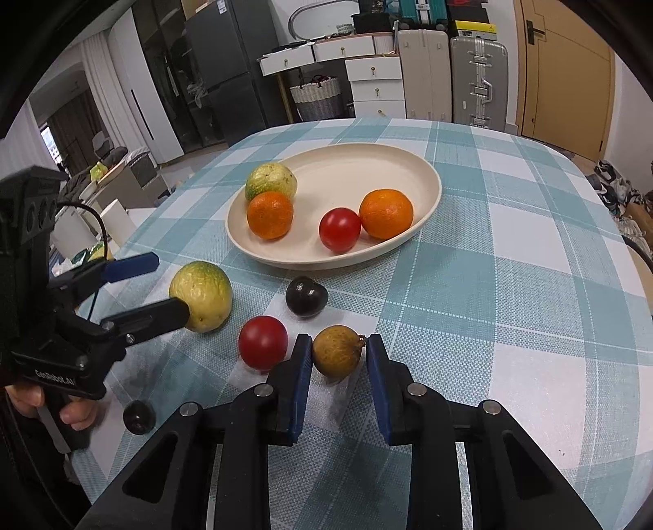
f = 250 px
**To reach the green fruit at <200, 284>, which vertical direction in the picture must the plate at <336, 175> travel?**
down

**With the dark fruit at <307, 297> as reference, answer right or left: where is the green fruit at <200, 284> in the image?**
left

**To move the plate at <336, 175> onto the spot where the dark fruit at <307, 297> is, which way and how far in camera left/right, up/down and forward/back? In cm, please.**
left 1.6 centimetres, down 12.5 centimetres and back 11.3 centimetres

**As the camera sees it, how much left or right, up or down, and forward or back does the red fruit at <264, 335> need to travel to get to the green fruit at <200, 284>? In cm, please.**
left 4.6 centimetres, up 2.7 centimetres and forward 1.1 centimetres

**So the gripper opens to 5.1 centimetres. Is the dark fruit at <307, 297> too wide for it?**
no

